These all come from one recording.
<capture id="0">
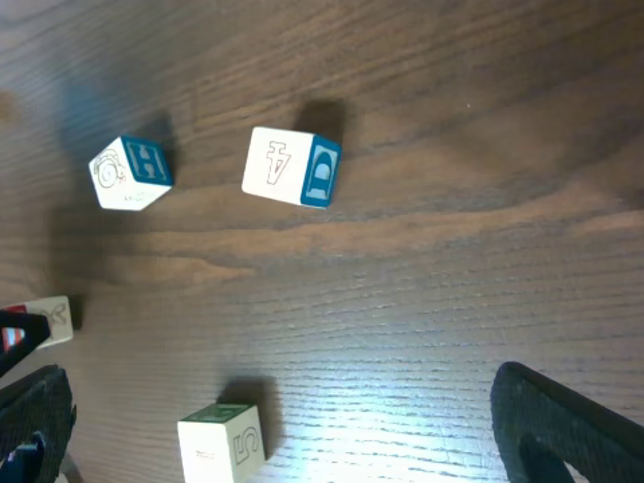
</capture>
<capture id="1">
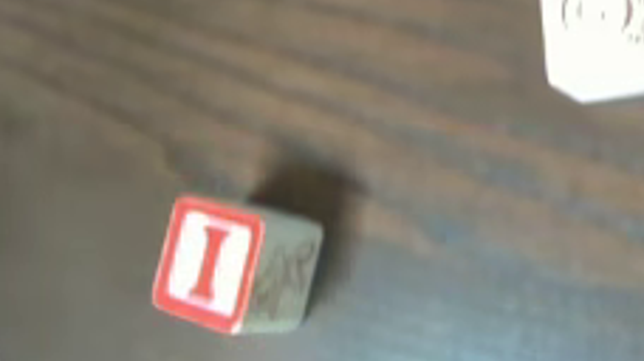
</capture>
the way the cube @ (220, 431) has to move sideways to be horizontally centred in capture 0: right.
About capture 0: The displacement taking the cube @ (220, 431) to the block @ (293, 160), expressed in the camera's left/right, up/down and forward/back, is 33 millimeters to the right, 121 millimeters up and 20 millimeters back.
